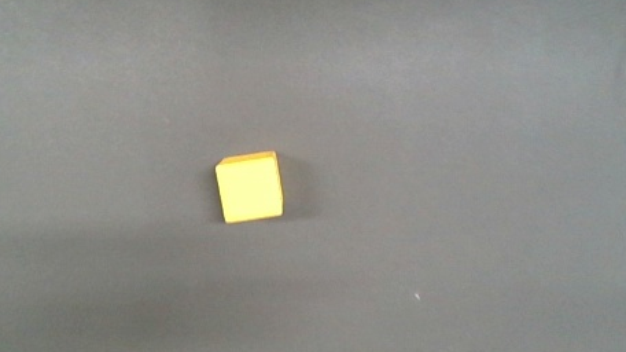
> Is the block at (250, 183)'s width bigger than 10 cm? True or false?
False.
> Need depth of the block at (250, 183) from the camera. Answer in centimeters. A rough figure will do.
44
